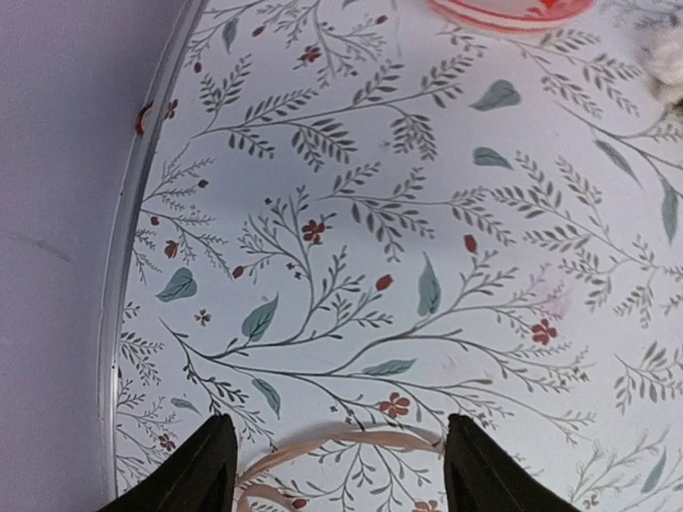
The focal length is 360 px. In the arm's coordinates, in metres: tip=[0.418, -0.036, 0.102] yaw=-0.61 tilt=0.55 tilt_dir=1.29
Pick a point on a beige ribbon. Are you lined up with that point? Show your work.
Beige ribbon: pixel (390, 440)
Going straight down, the gripper lands at: (375, 361)
Error right in the image ≈ 0.008 m
Error up in the image ≈ -0.047 m
Image right, in the arm's axes = (cos(yaw), sin(yaw)) = (cos(-0.61), sin(-0.61)) = (0.820, -0.573)
Image up, in the arm's axes = (-sin(yaw), cos(yaw)) = (0.573, 0.820)
Move = error right * image right + error up * image up = 0.008 * (0.820, -0.573) + (-0.047) * (0.573, 0.820) = (-0.020, -0.043) m
New position = tip + move = (0.418, -0.036) + (-0.020, -0.043) = (0.398, -0.079) m
Length of the move = sqrt((-0.020)^2 + (-0.043)^2) = 0.047 m
Lined up (within 0.02 m)? 0.047 >= 0.02, so no
